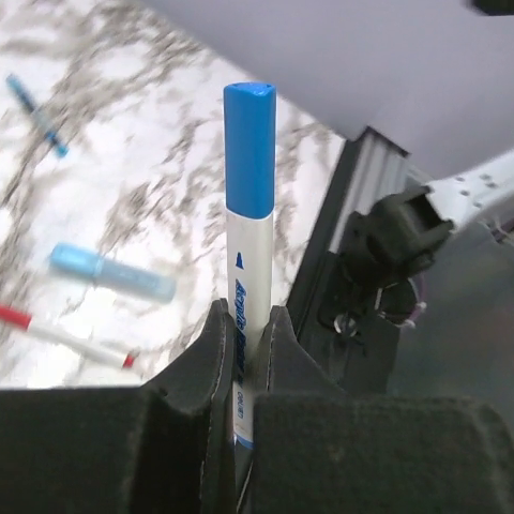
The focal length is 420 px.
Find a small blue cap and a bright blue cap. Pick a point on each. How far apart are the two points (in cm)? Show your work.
Small blue cap: at (67, 257), depth ≈ 38.8 cm
Bright blue cap: at (247, 101), depth ≈ 9.6 cm
Difference across the image ≈ 18.8 cm
Depth difference = 38.8 − 9.6 = 29.2 cm
Straight-line distance = √(difference across the image² + depth difference²) = √(18.8² + 29.2²) = 34.7 cm
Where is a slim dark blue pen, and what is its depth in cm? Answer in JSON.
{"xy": [15, 85], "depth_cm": 46.9}
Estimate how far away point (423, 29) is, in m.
0.602
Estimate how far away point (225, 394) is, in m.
0.079
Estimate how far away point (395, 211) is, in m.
0.444
